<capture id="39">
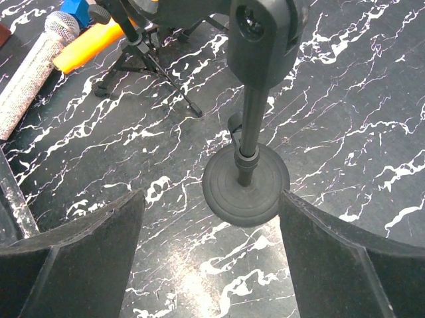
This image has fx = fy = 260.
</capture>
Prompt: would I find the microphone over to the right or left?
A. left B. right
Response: A

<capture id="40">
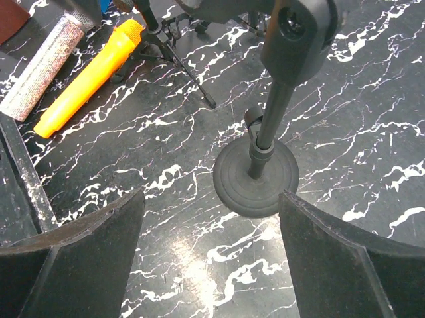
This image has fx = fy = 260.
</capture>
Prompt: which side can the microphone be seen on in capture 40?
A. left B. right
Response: A

